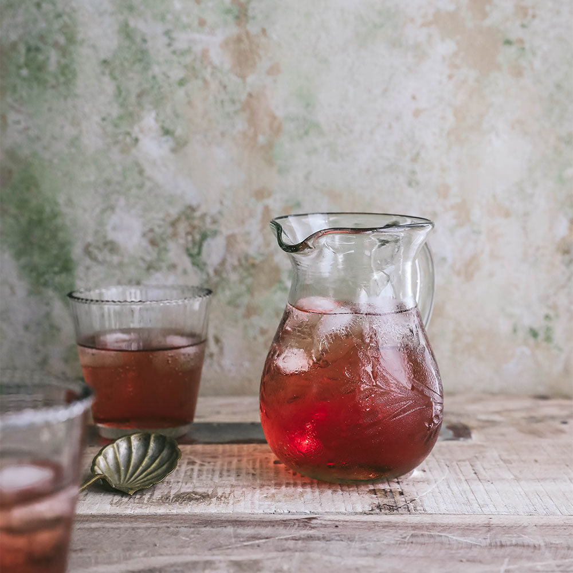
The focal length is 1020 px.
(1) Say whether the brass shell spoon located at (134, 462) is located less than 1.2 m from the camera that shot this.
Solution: Yes
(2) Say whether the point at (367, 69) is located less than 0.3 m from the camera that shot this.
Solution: No
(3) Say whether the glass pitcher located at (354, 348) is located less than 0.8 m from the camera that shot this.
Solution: Yes
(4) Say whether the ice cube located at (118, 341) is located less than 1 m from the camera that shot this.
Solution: Yes
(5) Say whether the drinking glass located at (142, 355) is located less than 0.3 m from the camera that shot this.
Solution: No
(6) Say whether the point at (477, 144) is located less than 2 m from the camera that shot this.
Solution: Yes
